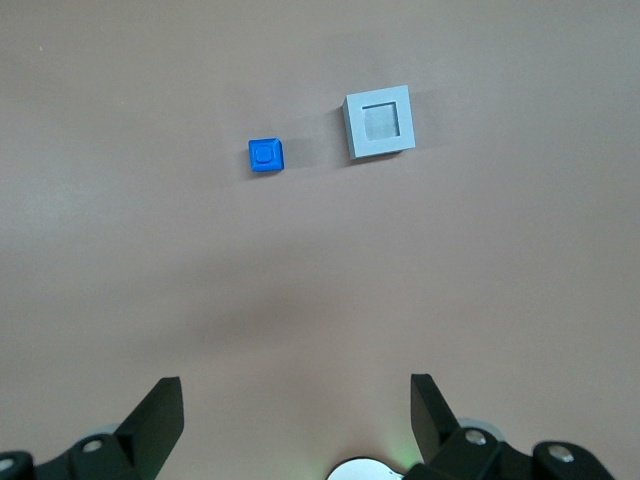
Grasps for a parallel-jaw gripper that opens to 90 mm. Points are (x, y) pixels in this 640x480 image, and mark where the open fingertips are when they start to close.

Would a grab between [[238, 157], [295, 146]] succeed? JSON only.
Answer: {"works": true}

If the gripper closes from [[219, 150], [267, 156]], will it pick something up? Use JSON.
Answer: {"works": false, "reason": "finger_hits_object"}

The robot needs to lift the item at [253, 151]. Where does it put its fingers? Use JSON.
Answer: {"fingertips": [[244, 157], [289, 155]]}

